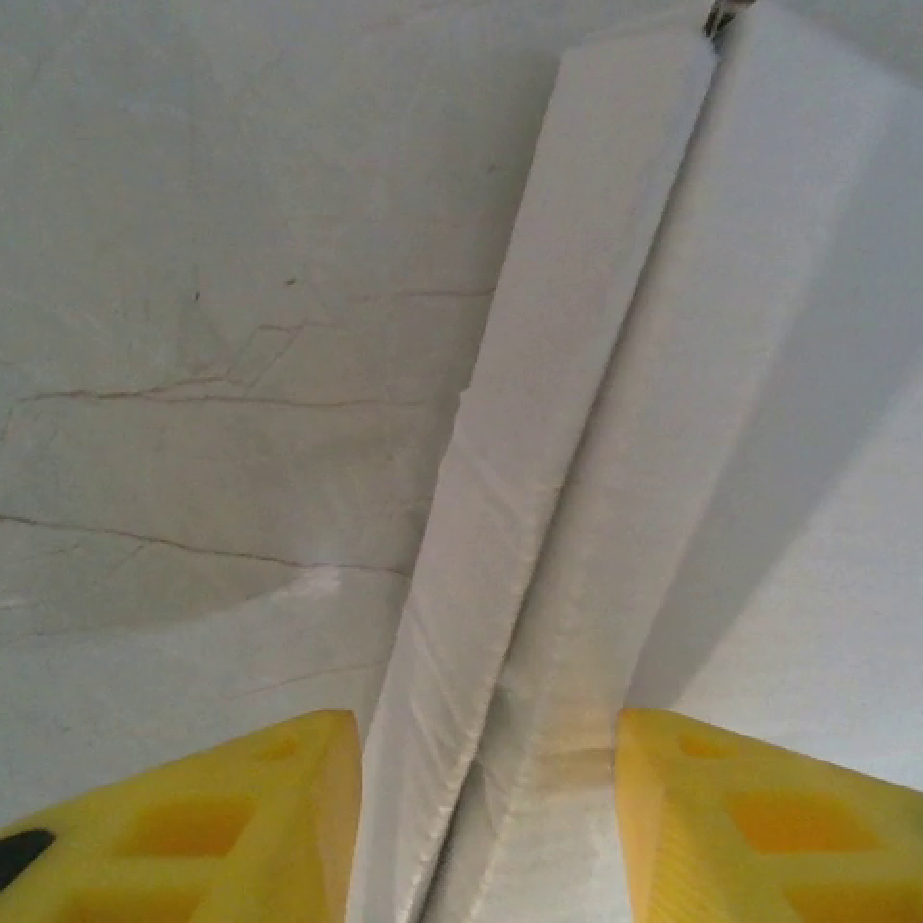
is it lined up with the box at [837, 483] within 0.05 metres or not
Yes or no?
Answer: no
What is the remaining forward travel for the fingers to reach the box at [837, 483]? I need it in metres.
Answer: 0.057
